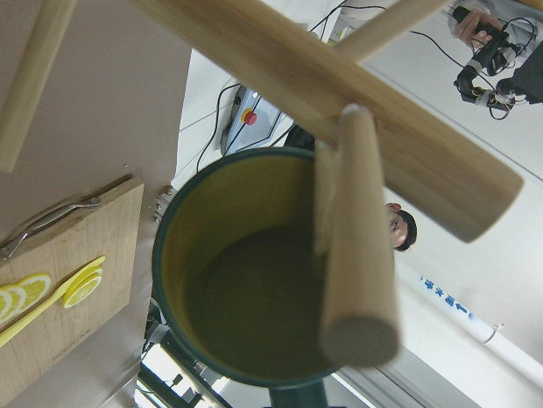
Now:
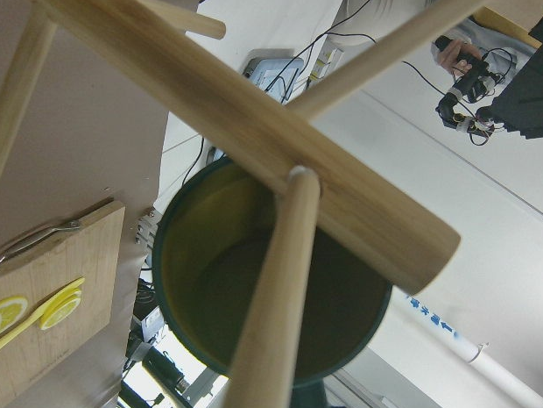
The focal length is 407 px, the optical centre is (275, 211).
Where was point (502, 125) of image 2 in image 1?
[523, 97]
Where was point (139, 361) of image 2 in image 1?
[157, 343]
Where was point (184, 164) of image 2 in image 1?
[199, 144]
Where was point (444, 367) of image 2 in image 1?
[458, 347]
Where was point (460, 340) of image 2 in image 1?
[474, 321]
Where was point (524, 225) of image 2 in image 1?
[541, 204]
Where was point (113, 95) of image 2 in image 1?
[131, 65]
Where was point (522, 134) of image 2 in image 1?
out of view
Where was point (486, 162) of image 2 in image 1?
[502, 140]
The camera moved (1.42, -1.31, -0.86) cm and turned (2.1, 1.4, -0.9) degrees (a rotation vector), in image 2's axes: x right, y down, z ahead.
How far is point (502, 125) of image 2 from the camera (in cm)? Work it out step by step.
In image 1: (523, 97)
Lens distortion: small
Corrected for the turn = (523, 97) rotated by (-2.1, -1.4, 0.9) degrees = (509, 118)
Parallax in x = 509 - 502 = 7 px, too small to triangulate
Estimated depth: about 88.6 cm
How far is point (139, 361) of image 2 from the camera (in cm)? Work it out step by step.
In image 1: (157, 343)
Lens distortion: small
Corrected for the turn = (157, 343) rotated by (-2.1, -1.4, 0.9) degrees = (142, 359)
Parallax in x = 142 - 139 = 3 px, too small to triangulate
Estimated depth: about 141.5 cm
